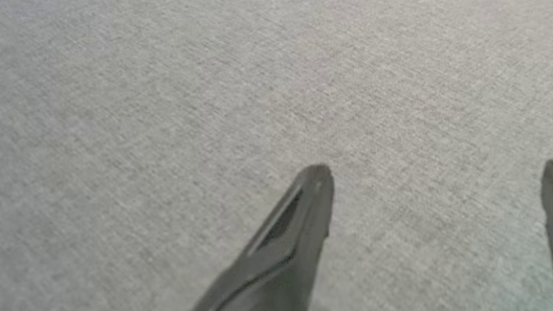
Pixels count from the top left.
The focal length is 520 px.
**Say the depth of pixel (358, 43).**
approximately 19.6 cm

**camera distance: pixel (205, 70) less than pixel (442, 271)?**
nope

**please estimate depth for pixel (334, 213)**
approximately 13.1 cm

